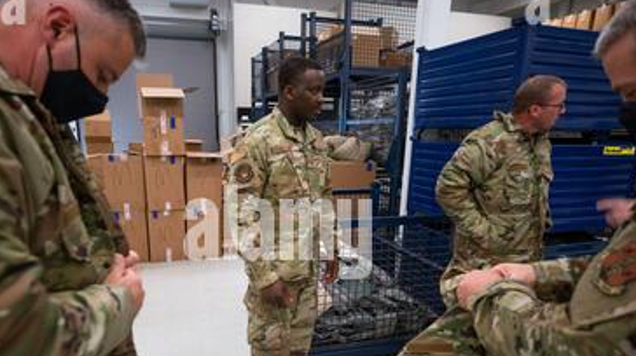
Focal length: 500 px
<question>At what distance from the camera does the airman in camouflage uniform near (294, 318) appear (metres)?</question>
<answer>Approximately 2.04 metres.</answer>
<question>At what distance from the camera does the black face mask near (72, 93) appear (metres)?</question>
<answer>Approximately 0.99 metres.</answer>
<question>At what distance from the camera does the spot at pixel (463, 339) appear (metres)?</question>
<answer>Approximately 1.12 metres.</answer>
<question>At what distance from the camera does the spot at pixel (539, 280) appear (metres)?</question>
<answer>Approximately 1.08 metres.</answer>
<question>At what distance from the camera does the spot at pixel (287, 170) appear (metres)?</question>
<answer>Approximately 1.87 metres.</answer>
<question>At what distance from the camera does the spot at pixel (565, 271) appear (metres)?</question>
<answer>Approximately 1.10 metres.</answer>
